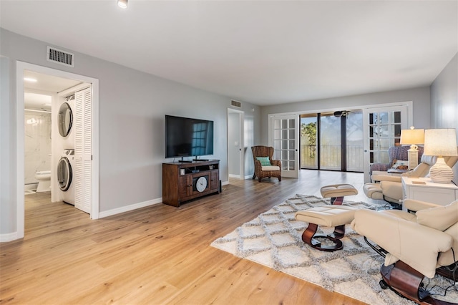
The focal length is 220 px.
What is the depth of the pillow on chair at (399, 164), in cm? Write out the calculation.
Endpoints: (391, 166), (407, 167)
Actual size ~ 32.9 cm
Size in the image = sqrt((407 - 391)**2 + (167 - 166)**2) = 16 px
Depth = focal length * actual size / size in the image = 220 * 32.9 / 16 = 452.4 cm
